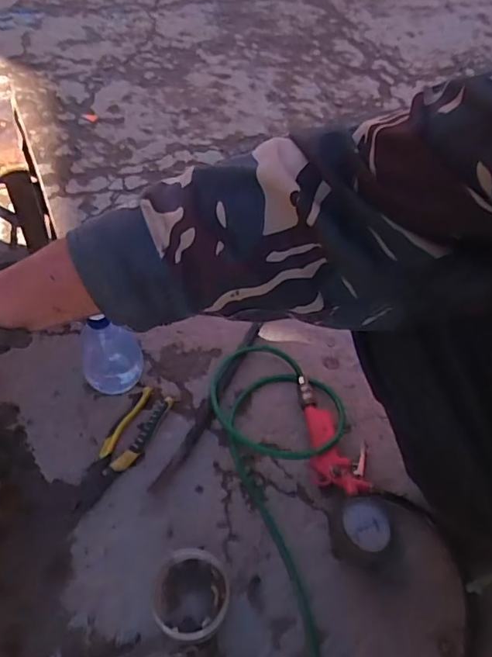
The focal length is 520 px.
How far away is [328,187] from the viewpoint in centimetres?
32.8

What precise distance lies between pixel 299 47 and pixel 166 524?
1344mm

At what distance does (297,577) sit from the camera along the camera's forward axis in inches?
23.33

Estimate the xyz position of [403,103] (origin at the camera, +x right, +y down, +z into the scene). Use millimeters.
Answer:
(398, -569, 1300)

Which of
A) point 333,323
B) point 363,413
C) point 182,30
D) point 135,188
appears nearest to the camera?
point 333,323

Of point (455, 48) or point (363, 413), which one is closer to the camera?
point (363, 413)

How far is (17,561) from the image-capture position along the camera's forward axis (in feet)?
1.964

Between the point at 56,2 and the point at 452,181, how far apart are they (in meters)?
1.745

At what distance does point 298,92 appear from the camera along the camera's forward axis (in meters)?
1.316

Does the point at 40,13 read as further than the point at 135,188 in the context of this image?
Yes

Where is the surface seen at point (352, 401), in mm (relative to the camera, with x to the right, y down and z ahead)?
(150, 103, 738)

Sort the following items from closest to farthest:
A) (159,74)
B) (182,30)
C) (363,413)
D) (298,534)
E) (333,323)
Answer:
(333,323) < (298,534) < (363,413) < (159,74) < (182,30)

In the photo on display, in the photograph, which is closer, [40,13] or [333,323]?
[333,323]

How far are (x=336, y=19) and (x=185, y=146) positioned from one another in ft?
2.456

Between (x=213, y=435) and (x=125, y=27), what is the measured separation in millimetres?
1345

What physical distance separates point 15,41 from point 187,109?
612 mm

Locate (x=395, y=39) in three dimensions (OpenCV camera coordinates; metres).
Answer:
(0.425, -0.822, 1.457)

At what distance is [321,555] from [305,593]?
4.9 cm

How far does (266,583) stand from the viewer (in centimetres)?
58.6

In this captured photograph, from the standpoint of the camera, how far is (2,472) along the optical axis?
2.149ft

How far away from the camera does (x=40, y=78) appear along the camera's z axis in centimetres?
128.8

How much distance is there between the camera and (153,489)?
2.136 ft

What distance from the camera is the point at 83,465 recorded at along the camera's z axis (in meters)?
0.678
